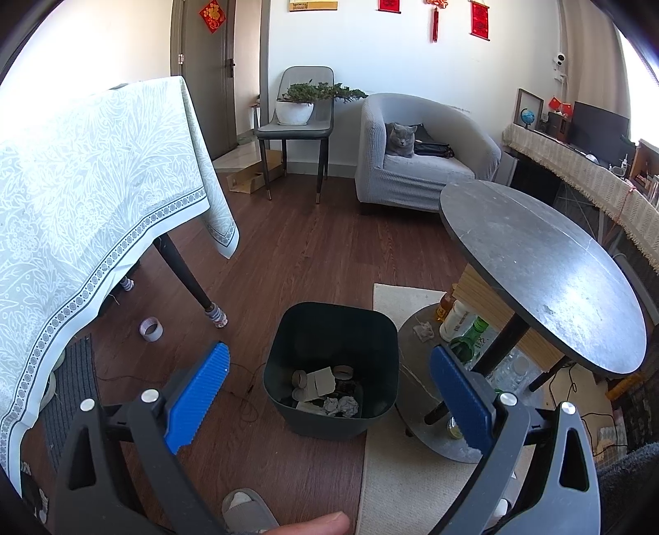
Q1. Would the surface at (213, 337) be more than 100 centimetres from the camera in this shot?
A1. No

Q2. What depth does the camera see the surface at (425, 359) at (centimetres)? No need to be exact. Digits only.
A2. 57

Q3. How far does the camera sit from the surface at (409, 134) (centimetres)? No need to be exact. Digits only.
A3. 97

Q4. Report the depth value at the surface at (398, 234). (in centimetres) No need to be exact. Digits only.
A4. 123

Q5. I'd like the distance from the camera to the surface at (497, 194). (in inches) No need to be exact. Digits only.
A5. 16

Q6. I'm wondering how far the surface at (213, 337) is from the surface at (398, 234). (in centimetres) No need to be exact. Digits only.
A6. 96

